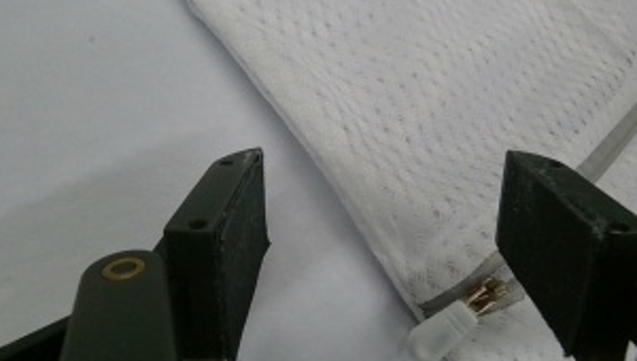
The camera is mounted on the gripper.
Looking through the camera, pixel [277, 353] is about 4.8 inches away.
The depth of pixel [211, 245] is 2.9 inches.
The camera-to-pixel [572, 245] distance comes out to 3.0 inches.
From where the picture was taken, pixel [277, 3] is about 6.3 inches away.
